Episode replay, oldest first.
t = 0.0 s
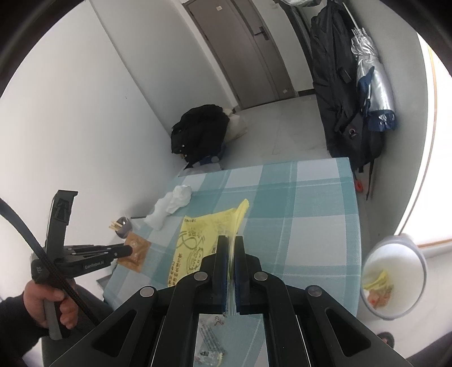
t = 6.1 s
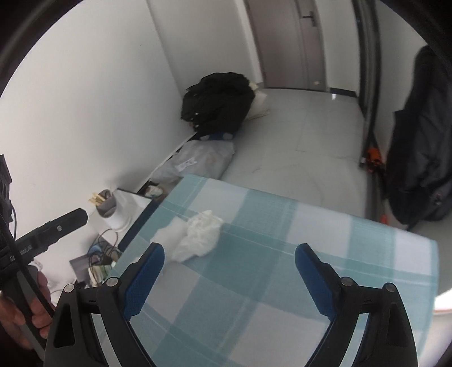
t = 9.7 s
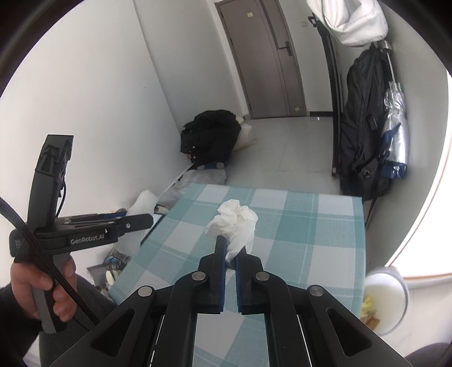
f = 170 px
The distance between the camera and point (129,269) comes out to 0.3 meters.
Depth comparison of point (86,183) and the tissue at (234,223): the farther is point (86,183).
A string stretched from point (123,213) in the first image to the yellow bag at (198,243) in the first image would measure 1.0 meters.
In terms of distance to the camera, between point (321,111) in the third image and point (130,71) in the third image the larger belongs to point (321,111) in the third image.
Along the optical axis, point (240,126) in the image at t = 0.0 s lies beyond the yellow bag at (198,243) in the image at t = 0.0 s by 1.3 meters.
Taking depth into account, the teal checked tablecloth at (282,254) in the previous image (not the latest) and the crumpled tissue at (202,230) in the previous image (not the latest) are 0.1 meters apart.
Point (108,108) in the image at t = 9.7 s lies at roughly 0.7 meters from the camera.
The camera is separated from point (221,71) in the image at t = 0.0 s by 2.0 meters.
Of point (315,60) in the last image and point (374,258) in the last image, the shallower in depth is point (374,258) in the last image.
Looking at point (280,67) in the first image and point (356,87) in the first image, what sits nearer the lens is point (356,87) in the first image.
